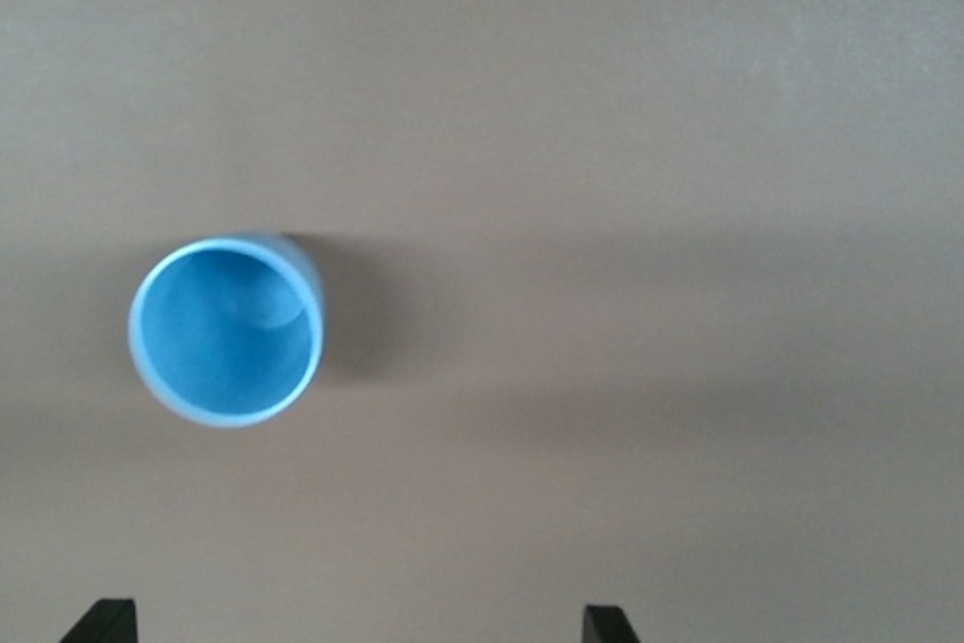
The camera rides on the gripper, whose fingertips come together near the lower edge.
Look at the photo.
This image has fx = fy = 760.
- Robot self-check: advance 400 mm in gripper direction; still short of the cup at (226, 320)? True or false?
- False.
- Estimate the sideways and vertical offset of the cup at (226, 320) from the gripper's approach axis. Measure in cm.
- Left: 9.0 cm, then up: 4.3 cm.
